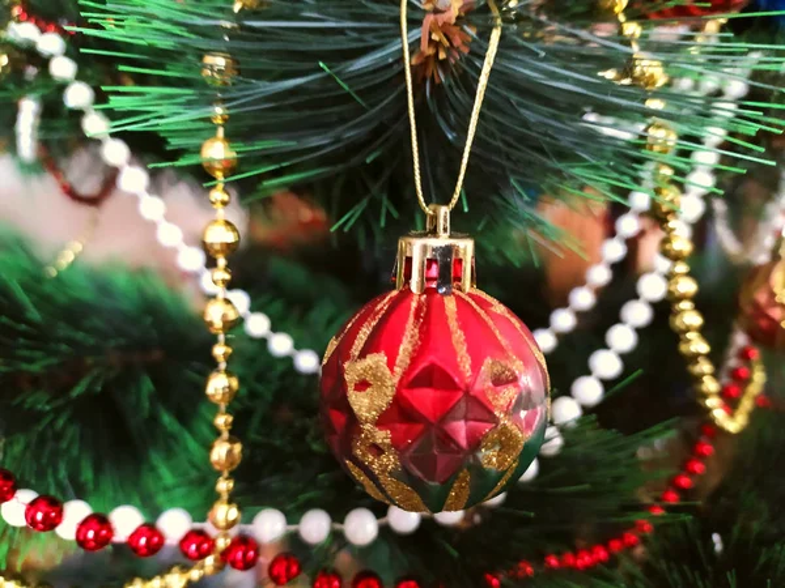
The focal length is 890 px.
the red bauble at x=435, y=387 grip opening = 39 mm
